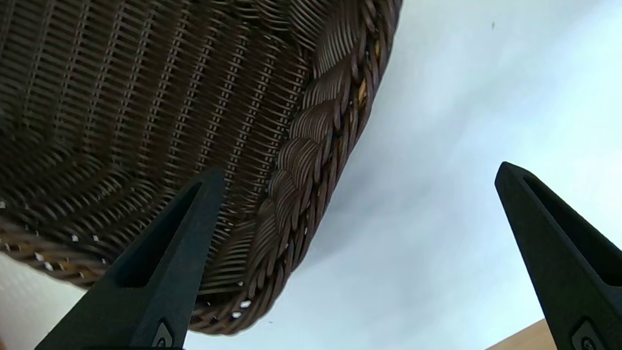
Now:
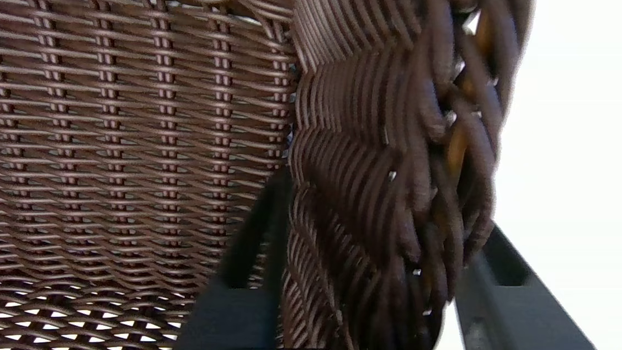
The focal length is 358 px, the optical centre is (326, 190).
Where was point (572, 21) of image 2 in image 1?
[469, 101]
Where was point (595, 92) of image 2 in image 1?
[481, 149]
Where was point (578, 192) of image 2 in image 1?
[465, 215]
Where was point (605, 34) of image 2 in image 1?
[488, 115]
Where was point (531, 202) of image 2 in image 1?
[433, 214]
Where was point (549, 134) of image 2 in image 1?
[450, 169]
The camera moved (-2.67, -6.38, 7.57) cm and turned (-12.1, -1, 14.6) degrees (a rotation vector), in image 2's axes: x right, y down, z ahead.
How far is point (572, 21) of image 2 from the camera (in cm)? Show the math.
Same point in image 1: (469, 101)
Lens distortion: small
Without the rotation = (469, 101) rotated by (12.1, 1, -14.6) degrees = (450, -24)
Parallax in x = 450 - 572 = -122 px
Pixels from centre = 450 - 326 = 124 px
Depth = (focal length * move right - pixels from centre * move ahead) / parallax = (358 * (-2.67) - 124 * 7.57) / (-122) = (-955.86 - 938.68) / (-122) = -1894.54 / (-122) = 15.5 cm
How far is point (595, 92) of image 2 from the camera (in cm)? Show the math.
Same point in image 1: (481, 149)
Lens distortion: small
Without the rotation = (481, 149) rotated by (12.1, 1, -14.6) degrees = (472, 27)
Parallax in x = 472 - 595 = -123 px
Pixels from centre = 472 - 326 = 146 px
Depth = (focal length * move right - pixels from centre * move ahead) / parallax = (358 * (-2.67) - 146 * 7.57) / (-123) = (-955.86 - 1105.22) / (-123) = -2061.08 / (-123) = 16.8 cm
